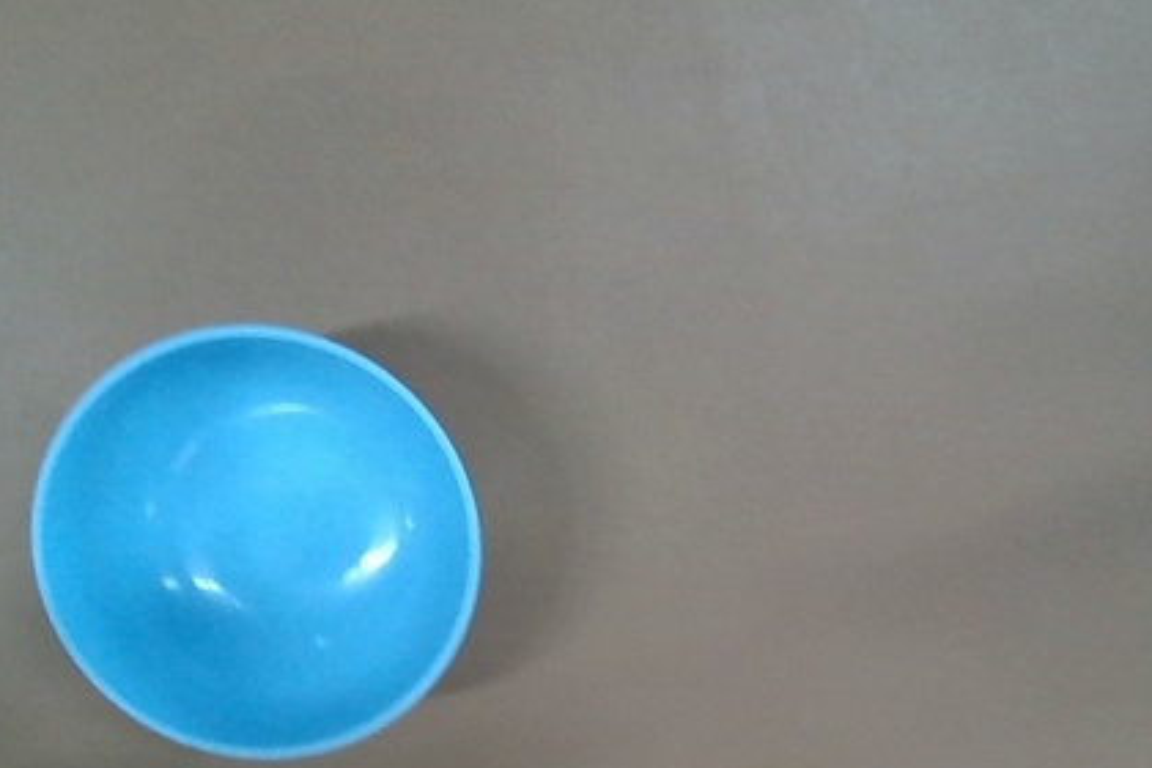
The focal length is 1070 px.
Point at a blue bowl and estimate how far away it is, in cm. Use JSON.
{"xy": [261, 536], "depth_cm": 36.7}
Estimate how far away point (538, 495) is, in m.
0.381
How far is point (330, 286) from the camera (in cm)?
36.5
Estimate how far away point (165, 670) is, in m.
0.344
